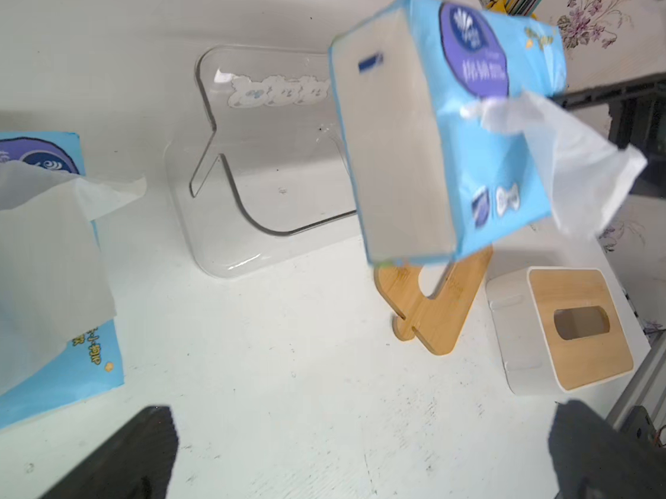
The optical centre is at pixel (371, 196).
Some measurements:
Operator: Please provide the camera-relative position of the tissue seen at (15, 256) as an (x, y, z) triple in inches, using the convention x right, y down, z forward.
Robot: (-5.5, 0.9, 6.3)
Operator: Could you work out the 3D offset from the gripper's fingertips to the blue pack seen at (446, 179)? Three numbers please, in inches, along the camera axes: x right, y down, z forward.
Robot: (1.1, -2.2, 1.6)
